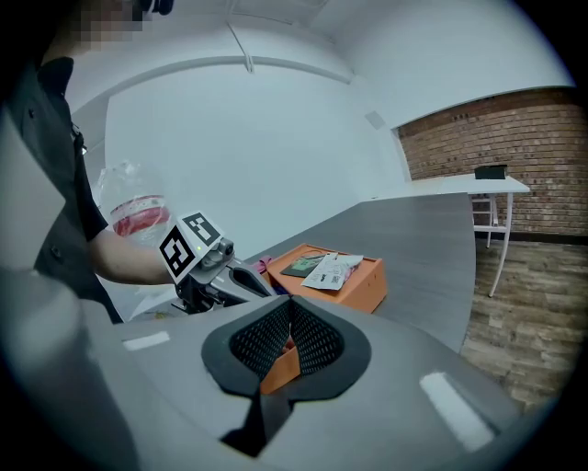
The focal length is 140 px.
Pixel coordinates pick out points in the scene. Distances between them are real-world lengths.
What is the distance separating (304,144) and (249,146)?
352 mm

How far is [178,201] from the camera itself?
53.0cm

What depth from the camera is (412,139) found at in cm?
105.9

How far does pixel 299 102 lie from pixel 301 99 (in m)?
0.047

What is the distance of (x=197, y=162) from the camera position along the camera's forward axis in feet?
1.826

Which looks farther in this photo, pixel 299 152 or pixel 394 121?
pixel 394 121

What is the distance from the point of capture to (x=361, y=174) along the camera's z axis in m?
1.060

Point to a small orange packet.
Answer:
(279, 366)

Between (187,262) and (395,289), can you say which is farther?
(395,289)

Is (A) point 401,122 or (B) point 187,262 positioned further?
(A) point 401,122

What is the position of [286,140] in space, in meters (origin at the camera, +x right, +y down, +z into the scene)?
(-0.051, -0.527, 0.754)

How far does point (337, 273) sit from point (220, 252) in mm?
179

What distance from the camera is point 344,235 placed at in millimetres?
548

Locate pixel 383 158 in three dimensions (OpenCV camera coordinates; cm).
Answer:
(94.1, -73.7, 124.0)

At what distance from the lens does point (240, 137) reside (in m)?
0.638

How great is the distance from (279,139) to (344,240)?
2.201 ft

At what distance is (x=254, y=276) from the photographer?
212 mm

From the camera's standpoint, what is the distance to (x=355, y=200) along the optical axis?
102.6cm
